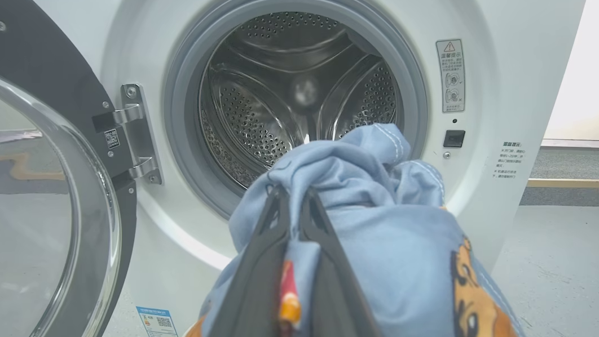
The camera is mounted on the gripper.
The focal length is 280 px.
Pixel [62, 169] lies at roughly 25.6 cm from the camera.
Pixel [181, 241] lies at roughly 43.8 cm from the camera.
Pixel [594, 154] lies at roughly 128.3 cm from the camera.
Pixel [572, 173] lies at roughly 110.6 cm from the camera.
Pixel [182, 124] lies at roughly 36.6 cm from the camera.
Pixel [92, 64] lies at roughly 31.3 cm from the camera.
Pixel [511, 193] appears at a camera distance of 35.2 cm.
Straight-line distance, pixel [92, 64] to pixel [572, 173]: 159.7 cm.
